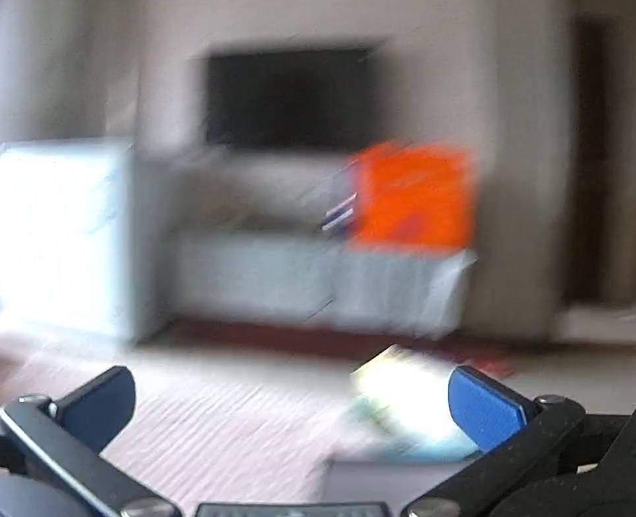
the surface at (542, 73) behind the surface at (337, 467) (depth) = 5.0 ft
depth at the surface at (372, 310) = 6.2 ft
the surface at (372, 310) distance from the surface at (75, 186) = 4.4 ft
the surface at (626, 29) depth (from camera) = 9.2 ft
